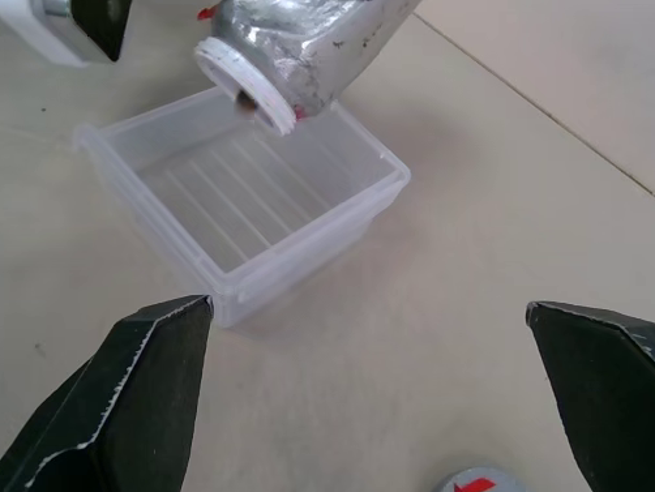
Q: I'd like the distance from the camera to the surface at <110, 222>.
1) 19.5 in
2) 42.3 in
3) 9.0 in
4) 4.1 in
A: 3
Q: camera to the surface at <624, 204> longer than camera to the surface at <69, 30>?
1) Yes
2) No
A: 1
Q: please estimate depth for the surface at <286, 76>
1) 4.0 in
2) 7.2 in
3) 2.2 in
A: 2
Q: Which is more close to camera, the surface at <629, 359> or the surface at <369, 46>?
1) the surface at <629, 359>
2) the surface at <369, 46>
A: 1
